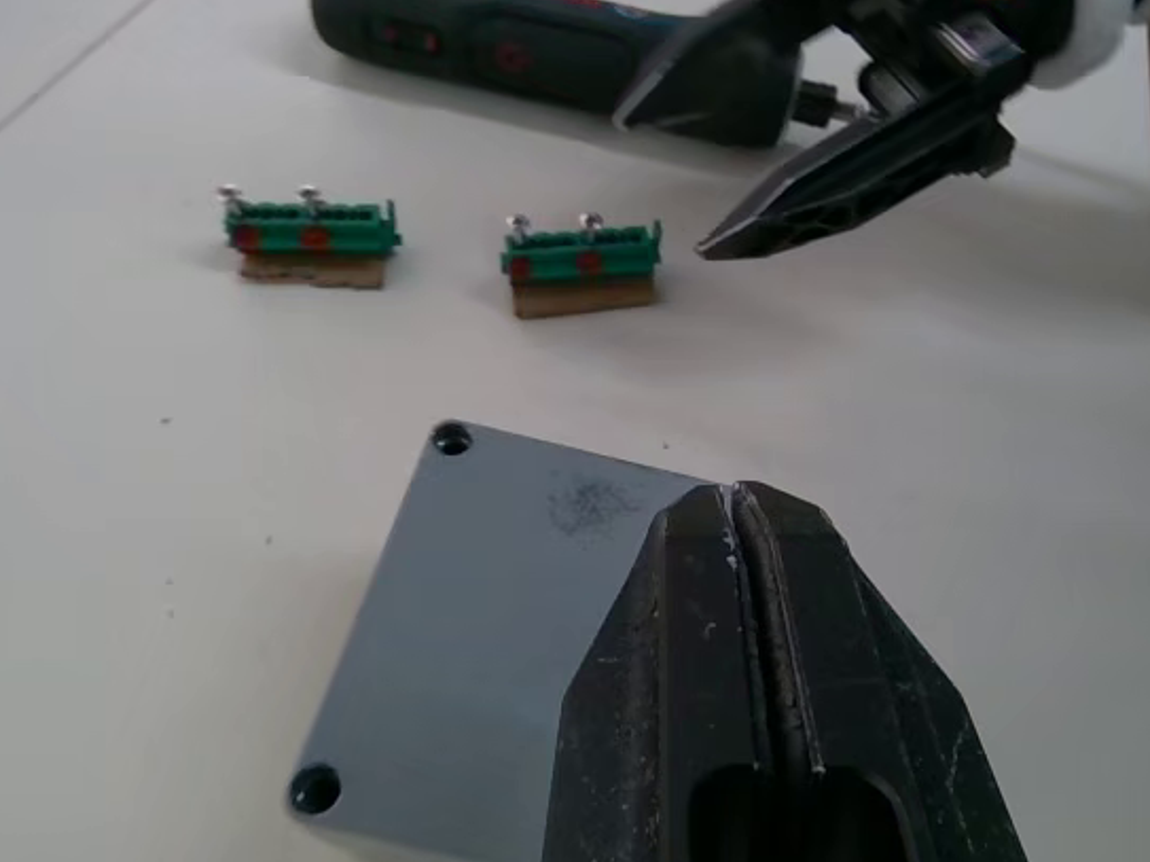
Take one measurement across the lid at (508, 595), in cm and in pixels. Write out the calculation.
Physical span ≈ 7.4 cm
Opposite edges: (407, 847), (569, 447)
Span in pixels = √((569 − 407)² + (847 − 447)²) = 432 px
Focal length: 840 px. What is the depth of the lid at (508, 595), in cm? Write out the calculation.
Distance from the camera = focal length × physical span ÷ span in pixels = 840 × 7.4 ÷ 432 = 14.4 cm
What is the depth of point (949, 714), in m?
0.065
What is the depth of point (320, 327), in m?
0.243
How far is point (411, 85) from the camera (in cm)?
30.6
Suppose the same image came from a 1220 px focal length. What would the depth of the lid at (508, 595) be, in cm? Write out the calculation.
Distance from the camera = focal length × physical span ÷ span in pixels = 1220 × 7.4 ÷ 432 = 20.9 cm
